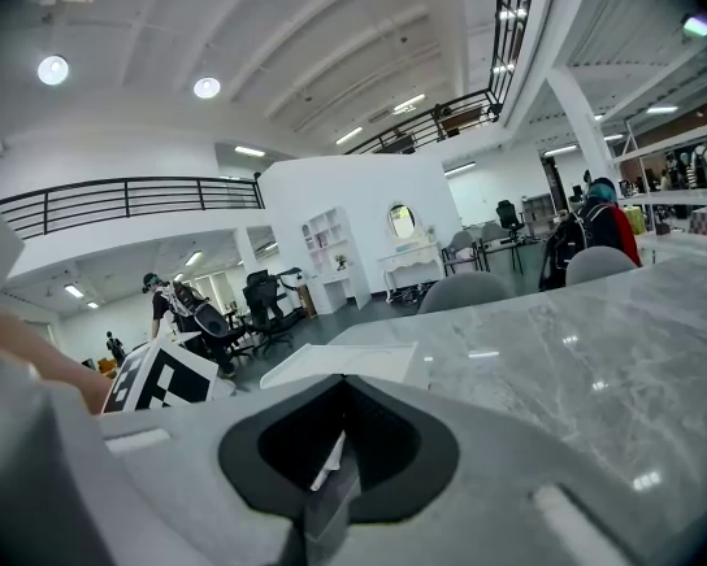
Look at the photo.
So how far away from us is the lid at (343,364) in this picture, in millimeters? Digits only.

307

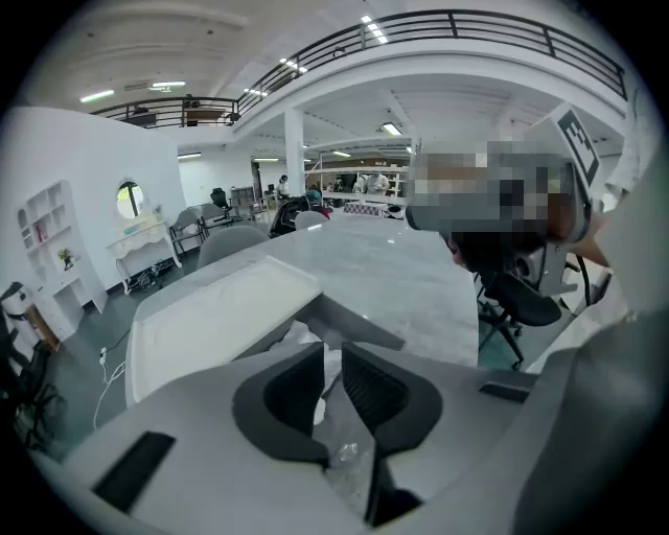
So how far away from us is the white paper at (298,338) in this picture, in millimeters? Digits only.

195

